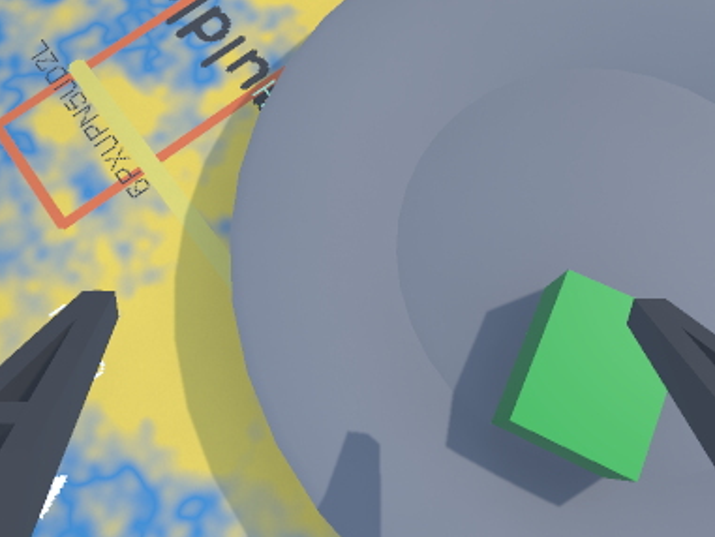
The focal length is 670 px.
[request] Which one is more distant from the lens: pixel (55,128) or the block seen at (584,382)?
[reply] It would be pixel (55,128).
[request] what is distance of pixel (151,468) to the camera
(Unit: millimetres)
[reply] The camera is 165 millimetres from pixel (151,468).
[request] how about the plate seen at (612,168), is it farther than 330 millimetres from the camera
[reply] no
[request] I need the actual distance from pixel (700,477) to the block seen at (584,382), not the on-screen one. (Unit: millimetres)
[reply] About 40 millimetres apart.
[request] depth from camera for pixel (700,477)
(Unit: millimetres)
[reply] Pixel (700,477) sits about 163 millimetres away.
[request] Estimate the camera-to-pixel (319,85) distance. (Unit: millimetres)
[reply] 173 millimetres or so.
